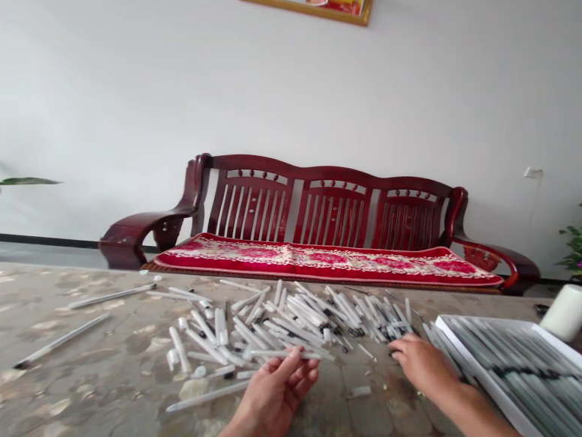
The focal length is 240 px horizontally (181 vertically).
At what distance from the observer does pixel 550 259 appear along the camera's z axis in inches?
65.39

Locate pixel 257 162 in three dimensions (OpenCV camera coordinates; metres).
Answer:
(-0.191, -0.446, 1.460)

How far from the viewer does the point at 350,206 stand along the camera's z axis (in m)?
1.449

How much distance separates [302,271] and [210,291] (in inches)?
16.77

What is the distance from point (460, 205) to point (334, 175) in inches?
34.41

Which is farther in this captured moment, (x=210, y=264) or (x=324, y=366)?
(x=210, y=264)

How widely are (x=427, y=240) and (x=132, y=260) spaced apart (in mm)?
1571

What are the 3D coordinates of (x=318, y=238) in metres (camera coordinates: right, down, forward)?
(0.179, 0.169, 1.469)

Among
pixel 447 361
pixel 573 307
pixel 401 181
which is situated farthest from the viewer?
pixel 401 181

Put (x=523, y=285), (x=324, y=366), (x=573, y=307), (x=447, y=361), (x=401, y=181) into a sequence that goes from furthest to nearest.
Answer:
1. (x=401, y=181)
2. (x=523, y=285)
3. (x=573, y=307)
4. (x=324, y=366)
5. (x=447, y=361)

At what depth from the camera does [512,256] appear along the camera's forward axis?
995 millimetres

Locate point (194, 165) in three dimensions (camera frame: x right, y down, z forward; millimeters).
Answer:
(-512, -386, 1379)

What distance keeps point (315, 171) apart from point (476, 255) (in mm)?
1154

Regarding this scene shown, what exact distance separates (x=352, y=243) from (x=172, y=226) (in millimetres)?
998

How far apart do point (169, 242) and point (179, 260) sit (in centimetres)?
25.8

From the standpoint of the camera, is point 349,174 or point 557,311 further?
point 349,174

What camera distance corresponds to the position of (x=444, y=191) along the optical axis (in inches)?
57.59

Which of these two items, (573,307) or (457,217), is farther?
(457,217)

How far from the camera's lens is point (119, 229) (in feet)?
3.202

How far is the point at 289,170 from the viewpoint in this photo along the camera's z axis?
1.442 metres

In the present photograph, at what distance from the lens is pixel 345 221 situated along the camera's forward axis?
4.736 feet

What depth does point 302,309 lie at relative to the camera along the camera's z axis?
531 millimetres

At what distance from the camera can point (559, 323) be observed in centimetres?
48.0
